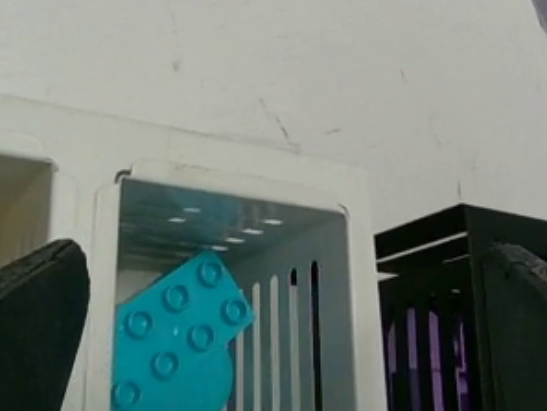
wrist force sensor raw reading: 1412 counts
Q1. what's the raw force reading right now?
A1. 1412 counts

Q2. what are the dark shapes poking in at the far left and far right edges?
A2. They look like the gripper's two fingers.

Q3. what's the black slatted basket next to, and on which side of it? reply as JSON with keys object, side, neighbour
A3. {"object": "black slatted basket", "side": "right", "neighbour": "white container"}

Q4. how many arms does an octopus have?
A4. An octopus has eight arms.

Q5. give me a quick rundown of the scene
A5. A white container with slotted walls sits on a pale, scuffed surface, with a cyan studded brick inside it. To its right is a black slatted basket with something purple showing through the gaps. Dark gripper fingers show at the left and right edges.

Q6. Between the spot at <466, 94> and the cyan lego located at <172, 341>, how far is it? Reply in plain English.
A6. The direct distance between the cyan lego located at <172, 341> and the spot at <466, 94> works out to 12.2 inches.

